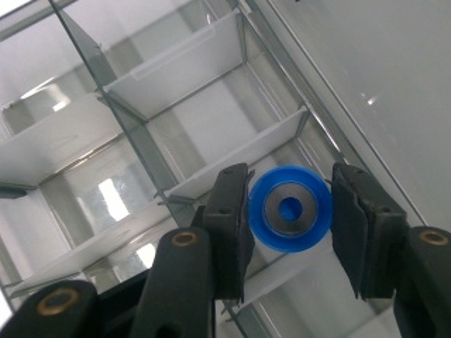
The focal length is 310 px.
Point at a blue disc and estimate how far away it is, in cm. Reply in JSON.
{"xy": [281, 210], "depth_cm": 9.5}
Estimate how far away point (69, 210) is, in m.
0.152
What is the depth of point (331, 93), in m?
0.154
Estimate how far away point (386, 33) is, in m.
0.157
